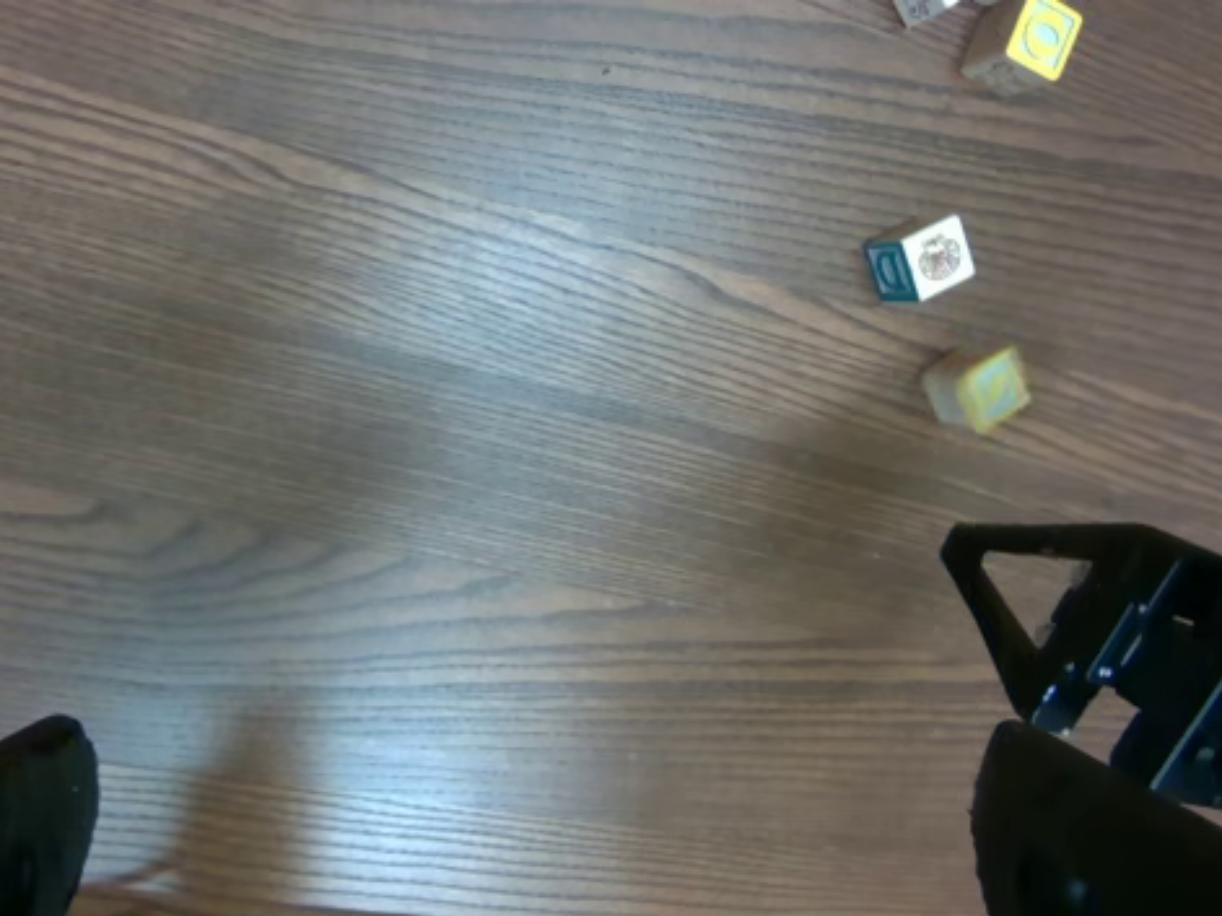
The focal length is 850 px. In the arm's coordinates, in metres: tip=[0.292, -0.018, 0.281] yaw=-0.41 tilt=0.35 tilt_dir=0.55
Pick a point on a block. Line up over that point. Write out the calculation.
Block: at (919, 258)
Spot straight below the gripper: (388, 433)
Offset right in the picture ≈ 0.234 m
Offset up in the picture ≈ 0.080 m
Picture right, in the arm's axes = (cos(yaw), sin(yaw)) = (cos(-0.41), sin(-0.41)) = (0.917, -0.399)
Picture up, in the arm's axes = (-sin(yaw), cos(yaw)) = (0.399, 0.917)
Move = offset right × picture right + offset up × picture up = 0.234 × (0.917, -0.399) + 0.080 × (0.399, 0.917) = (0.246, -0.020) m
Goal = tip + move = (0.292, -0.018) + (0.246, -0.020) = (0.538, -0.038) m
Distance to move = √(0.246² + (-0.020)²) = 0.247 m
Lined up already (within 0.02 m)? 0.247 ≥ 0.02, so no
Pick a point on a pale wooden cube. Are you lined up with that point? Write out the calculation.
Pale wooden cube: at (1013, 55)
Spot straight below the gripper: (388, 433)
Offset right in the picture ≈ 0.270 m
Offset up in the picture ≈ 0.167 m
Picture right, in the arm's axes = (cos(yaw), sin(yaw)) = (cos(-0.41), sin(-0.41)) = (0.917, -0.399)
Picture up, in the arm's axes = (-sin(yaw), cos(yaw)) = (0.399, 0.917)
Move = offset right × picture right + offset up × picture up = 0.270 × (0.917, -0.399) + 0.167 × (0.399, 0.917) = (0.314, 0.045) m
Goal = tip + move = (0.292, -0.018) + (0.314, 0.045) = (0.606, 0.027) m
Distance to move = √(0.314² + 0.045²) = 0.317 m
Lined up (within 0.02 m)? 0.317 ≥ 0.02, so no
